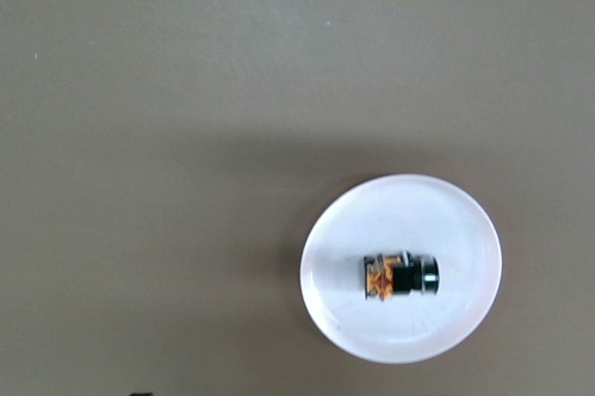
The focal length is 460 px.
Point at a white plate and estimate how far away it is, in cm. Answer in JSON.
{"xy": [395, 214], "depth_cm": 42.3}
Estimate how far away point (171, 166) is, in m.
0.407
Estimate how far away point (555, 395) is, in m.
0.490
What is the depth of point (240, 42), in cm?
37.7
